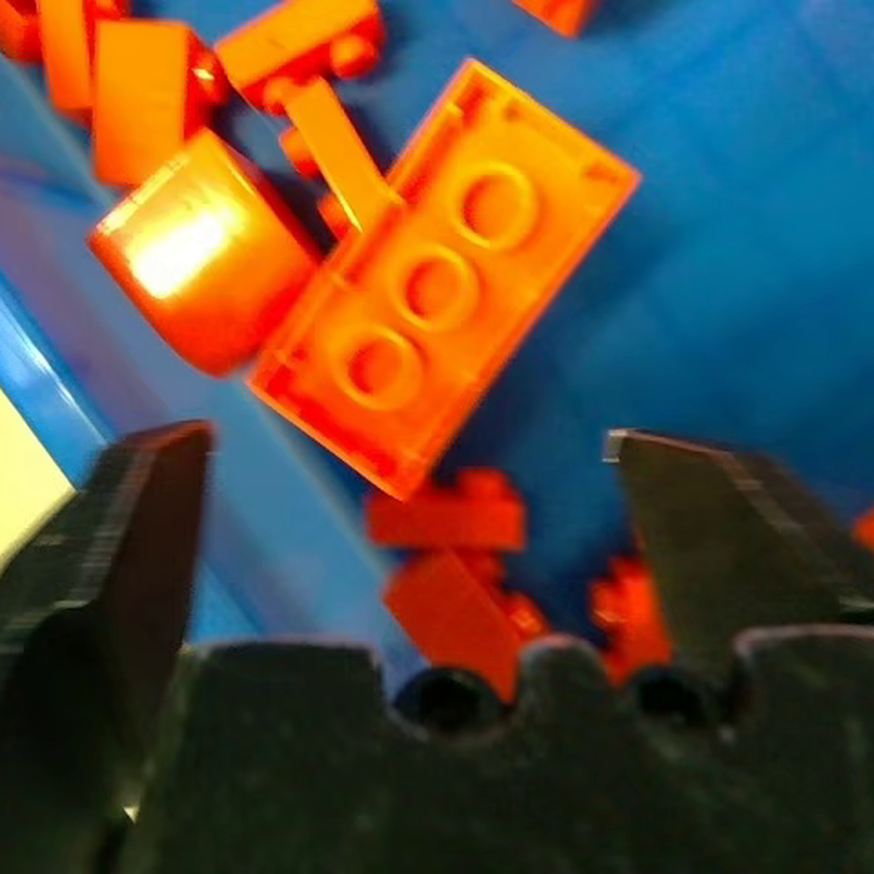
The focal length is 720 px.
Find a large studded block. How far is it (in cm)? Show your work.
Location: (448, 274)
Endpoints: (322, 443), (555, 117)
Apparent size = sqrt((555 - 322)**2 + (443 - 117)**2) = 401 px
Physical size ~ 5.9 cm
Distance = focal length * physical size / apparent size = 720 * 5.9 / 401 = 10.6 cm
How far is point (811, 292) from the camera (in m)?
0.138
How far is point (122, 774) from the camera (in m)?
0.070
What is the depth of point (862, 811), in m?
0.044
